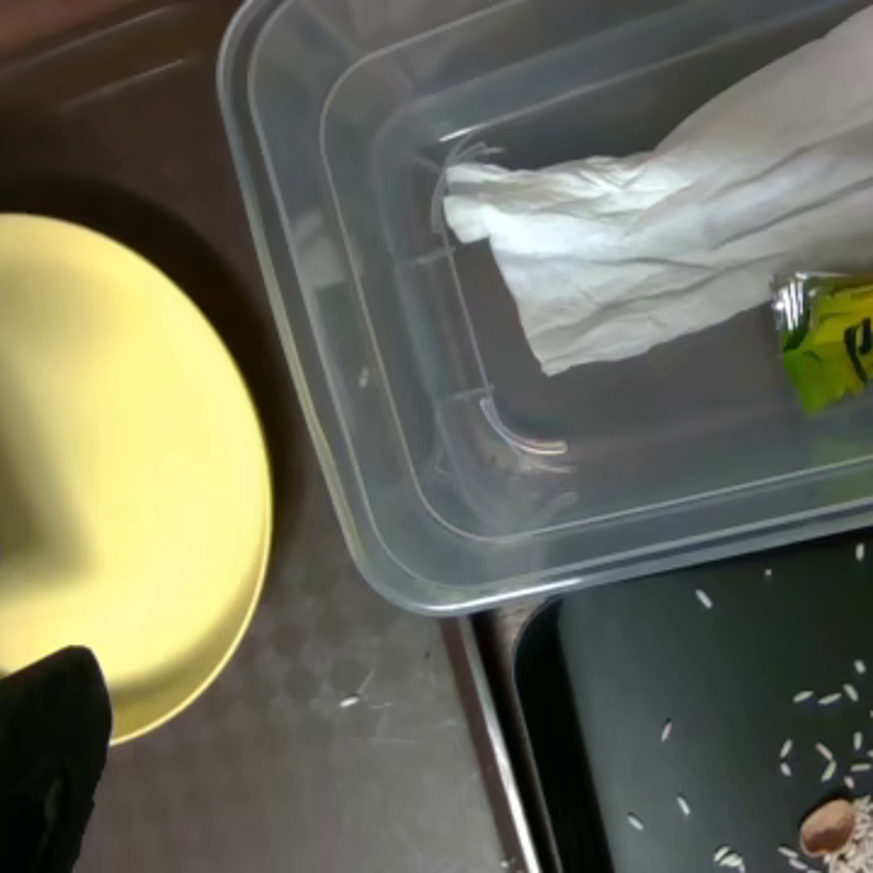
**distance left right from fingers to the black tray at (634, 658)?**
0.049m right

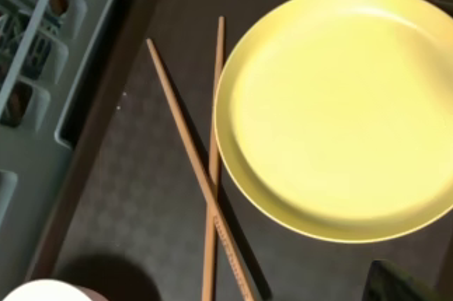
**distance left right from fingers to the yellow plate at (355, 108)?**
0.137m right

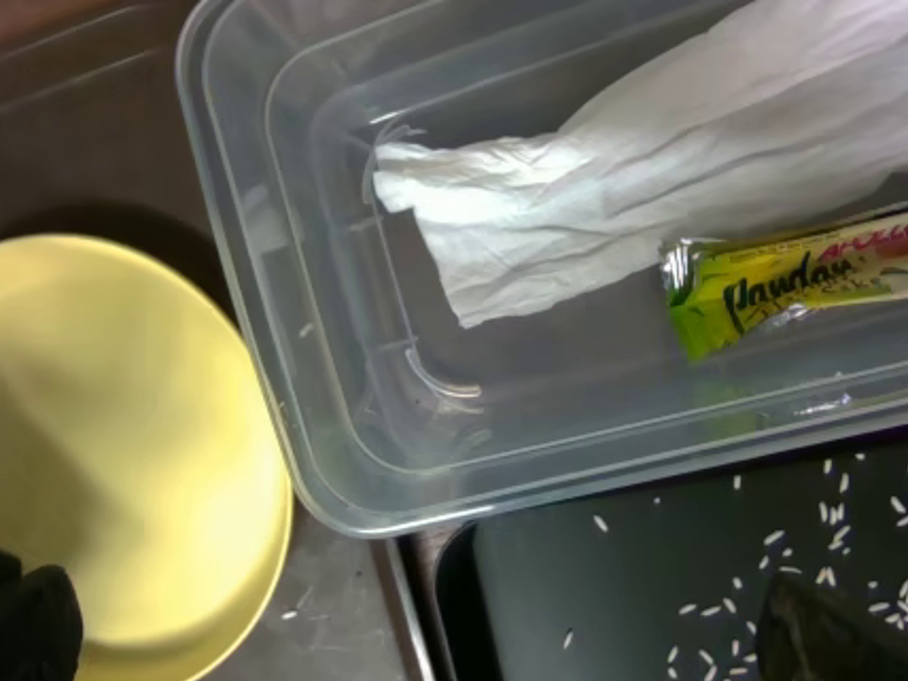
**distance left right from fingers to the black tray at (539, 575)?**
0.049m right

